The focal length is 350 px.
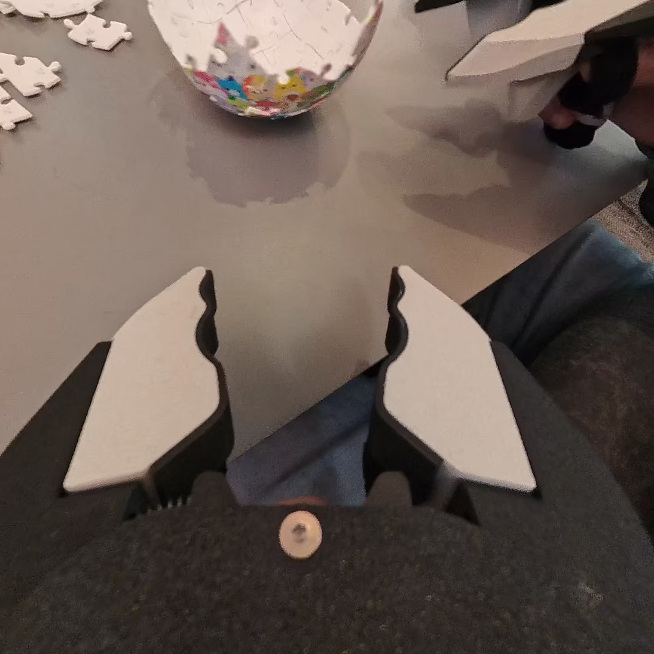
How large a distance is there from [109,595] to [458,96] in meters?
0.334

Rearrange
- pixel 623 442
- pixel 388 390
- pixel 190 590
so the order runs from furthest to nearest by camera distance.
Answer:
pixel 623 442, pixel 388 390, pixel 190 590

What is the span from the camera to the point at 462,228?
222 mm

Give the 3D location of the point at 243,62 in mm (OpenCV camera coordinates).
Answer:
(-39, -124, 147)

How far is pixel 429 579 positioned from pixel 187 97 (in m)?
0.263

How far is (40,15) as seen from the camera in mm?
194

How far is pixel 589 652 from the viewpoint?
1.78 inches

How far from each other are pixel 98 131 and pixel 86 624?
9.18 inches

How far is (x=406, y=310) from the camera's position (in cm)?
10.1

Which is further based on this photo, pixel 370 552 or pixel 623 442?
pixel 623 442

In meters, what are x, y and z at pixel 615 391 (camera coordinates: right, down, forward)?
(0.190, 0.039, 0.248)

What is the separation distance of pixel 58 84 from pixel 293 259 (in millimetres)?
184

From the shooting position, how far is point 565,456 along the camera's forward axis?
6.9cm

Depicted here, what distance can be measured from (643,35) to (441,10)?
221 millimetres

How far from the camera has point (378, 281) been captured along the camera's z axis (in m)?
0.198

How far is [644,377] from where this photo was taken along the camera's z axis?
24.6 cm

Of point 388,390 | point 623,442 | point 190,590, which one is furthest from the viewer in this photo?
point 623,442

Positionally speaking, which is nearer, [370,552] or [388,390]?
[370,552]

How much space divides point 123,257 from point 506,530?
184 mm

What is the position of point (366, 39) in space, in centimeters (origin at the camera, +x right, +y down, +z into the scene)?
(2.2, -16.0, 17.7)

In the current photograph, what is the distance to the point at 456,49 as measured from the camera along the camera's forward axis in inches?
11.05

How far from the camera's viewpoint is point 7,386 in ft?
0.467
